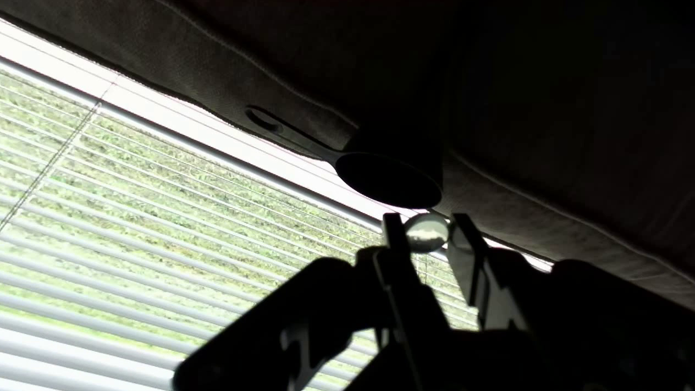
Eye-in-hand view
From the camera's point of view, is the surface at (53, 119) or the sofa at pixel (215, 80) farther away?
The surface at (53, 119).
need distance the sofa at pixel (215, 80) to the measuring cup at pixel (396, 156)
0.159 m.
Does the measuring cup at pixel (396, 156) fall at a range of less than 0.2 m from the camera?
Nope.
Work out how far the surface at (210, 148) is from the surface at (309, 370).
0.526 m.
Where along the depth axis is the surface at (210, 148), counting from the camera?
0.585 m.
Is the surface at (116, 105) more distant from the camera than 1 m?
Nope.
